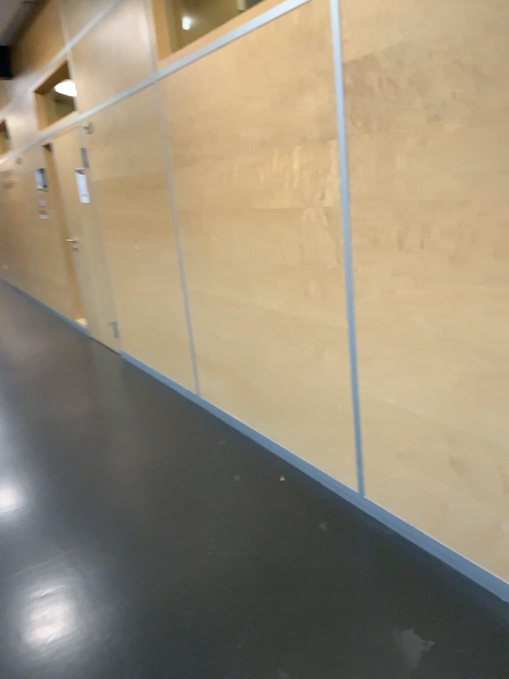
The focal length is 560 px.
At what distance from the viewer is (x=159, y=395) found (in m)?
4.17

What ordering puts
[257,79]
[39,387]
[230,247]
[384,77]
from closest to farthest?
[384,77] < [257,79] < [230,247] < [39,387]

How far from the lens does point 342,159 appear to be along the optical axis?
6.89 ft

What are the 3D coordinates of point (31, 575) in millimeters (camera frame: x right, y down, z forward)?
(-883, 970, 2244)

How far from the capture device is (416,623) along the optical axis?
182cm

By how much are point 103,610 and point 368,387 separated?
4.23 ft

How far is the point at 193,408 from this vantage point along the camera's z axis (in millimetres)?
3844

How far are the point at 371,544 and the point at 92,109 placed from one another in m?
3.71

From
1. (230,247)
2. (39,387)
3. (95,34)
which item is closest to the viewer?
(230,247)

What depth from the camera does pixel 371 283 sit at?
212 centimetres

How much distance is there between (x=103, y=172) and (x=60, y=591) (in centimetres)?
330

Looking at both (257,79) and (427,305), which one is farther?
(257,79)

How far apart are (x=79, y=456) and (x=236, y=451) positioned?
2.98ft

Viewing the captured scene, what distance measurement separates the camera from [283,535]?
2340 millimetres

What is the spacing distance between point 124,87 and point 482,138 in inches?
110

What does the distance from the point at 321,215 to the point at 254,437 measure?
1.46 m

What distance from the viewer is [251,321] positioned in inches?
116

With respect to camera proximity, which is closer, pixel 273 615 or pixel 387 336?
pixel 273 615

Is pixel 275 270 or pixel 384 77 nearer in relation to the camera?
pixel 384 77

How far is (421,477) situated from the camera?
2.10m

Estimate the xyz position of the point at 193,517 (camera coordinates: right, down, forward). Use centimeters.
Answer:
(-27, 83, 254)

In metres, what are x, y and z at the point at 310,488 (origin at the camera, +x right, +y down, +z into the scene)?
(0.27, 0.74, 2.68)

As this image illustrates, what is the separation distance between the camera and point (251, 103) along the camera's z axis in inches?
99.4
